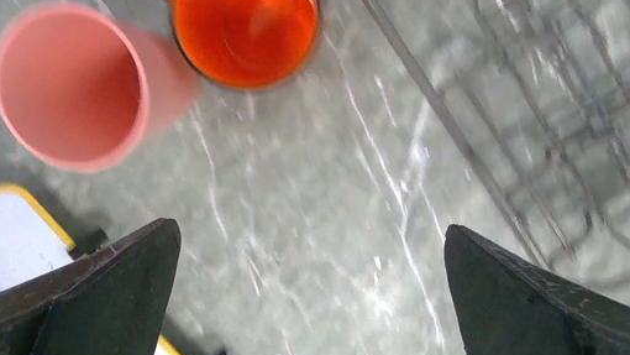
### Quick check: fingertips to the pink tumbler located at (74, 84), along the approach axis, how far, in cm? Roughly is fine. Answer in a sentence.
Along the gripper's pointing direction, the pink tumbler located at (74, 84) lies ahead of the fingertips by 15 centimetres.

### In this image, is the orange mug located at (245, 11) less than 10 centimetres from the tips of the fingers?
no

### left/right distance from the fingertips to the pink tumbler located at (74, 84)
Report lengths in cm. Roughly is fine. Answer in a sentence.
Seen from the wrist camera, the pink tumbler located at (74, 84) is offset from the fingertips by 15 centimetres to the left.

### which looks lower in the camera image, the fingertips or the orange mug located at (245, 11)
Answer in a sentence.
The fingertips are lower in the camera image.

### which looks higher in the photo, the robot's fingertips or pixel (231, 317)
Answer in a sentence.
The robot's fingertips are higher in the photo.

